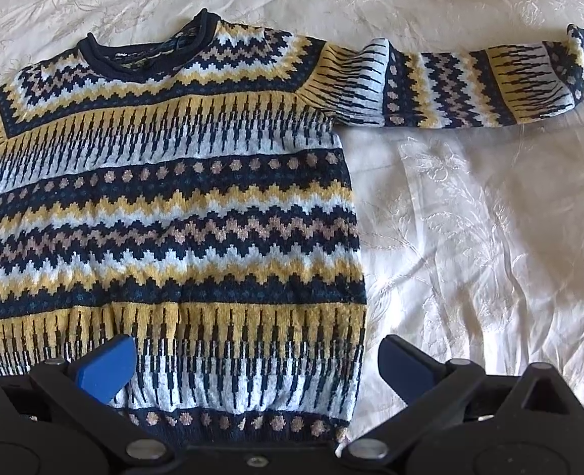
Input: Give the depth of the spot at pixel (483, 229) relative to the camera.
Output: The spot at pixel (483, 229) sits about 316 millimetres away.
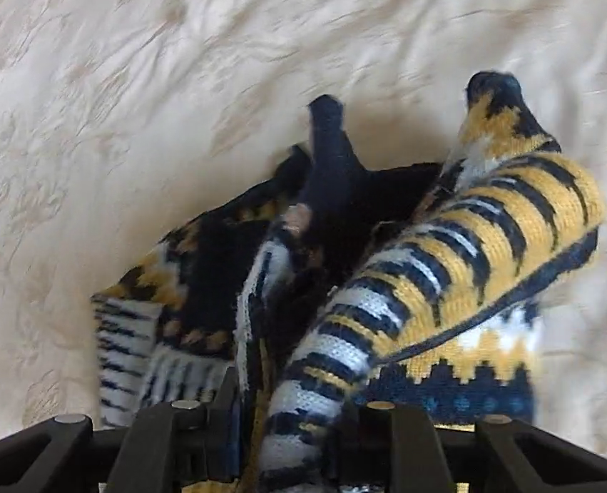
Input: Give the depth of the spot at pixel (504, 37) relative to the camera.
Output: The spot at pixel (504, 37) sits about 278 millimetres away.
